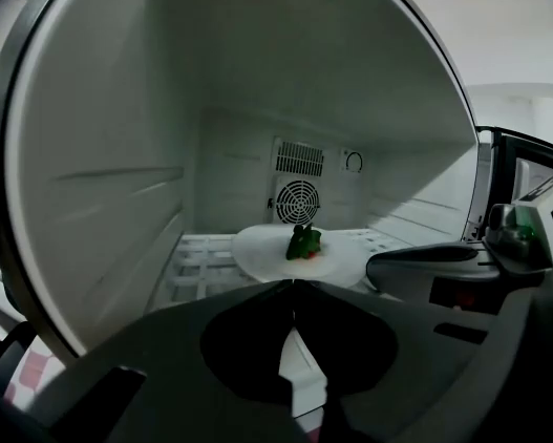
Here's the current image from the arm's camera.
Guess how far the spot at <220, 224> is from the lens. Use a full sentence. Answer: The picture puts the spot at <220, 224> at a depth of 9.1 inches.
the depth at the spot at <314, 131>? Use a full sentence. Answer: The spot at <314, 131> lies at roughly 9.0 inches from the camera.
Let me know the depth of the spot at <189, 131>. Use a full sentence. Answer: Looking through the camera, the spot at <189, 131> is about 6.1 inches away.
